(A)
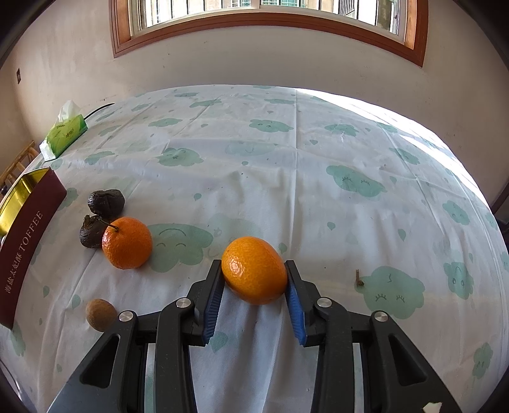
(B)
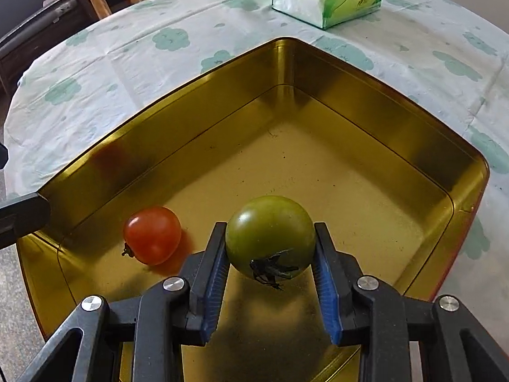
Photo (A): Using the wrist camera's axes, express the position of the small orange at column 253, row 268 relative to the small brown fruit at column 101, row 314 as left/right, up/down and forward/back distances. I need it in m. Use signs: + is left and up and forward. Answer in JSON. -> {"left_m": -0.097, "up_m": 0.036, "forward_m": 0.012}
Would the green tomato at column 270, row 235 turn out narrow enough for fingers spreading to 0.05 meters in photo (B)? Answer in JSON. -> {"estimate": true}
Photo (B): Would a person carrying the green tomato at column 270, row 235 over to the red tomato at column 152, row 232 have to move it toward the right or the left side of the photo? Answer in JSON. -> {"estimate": "left"}
